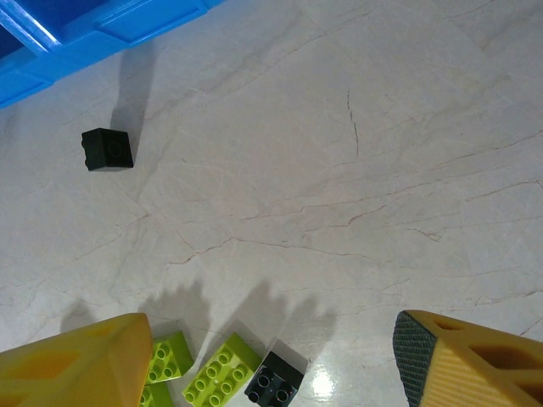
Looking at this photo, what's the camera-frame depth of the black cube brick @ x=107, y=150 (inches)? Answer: 10.4 inches
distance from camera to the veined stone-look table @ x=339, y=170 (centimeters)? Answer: 23.3 centimeters
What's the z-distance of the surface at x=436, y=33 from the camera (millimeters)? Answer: 207 millimeters
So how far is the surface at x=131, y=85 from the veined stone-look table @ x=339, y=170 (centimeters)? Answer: 19.3 centimeters
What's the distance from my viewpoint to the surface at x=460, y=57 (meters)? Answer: 0.204 meters
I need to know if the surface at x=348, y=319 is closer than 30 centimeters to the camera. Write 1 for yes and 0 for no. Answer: 1
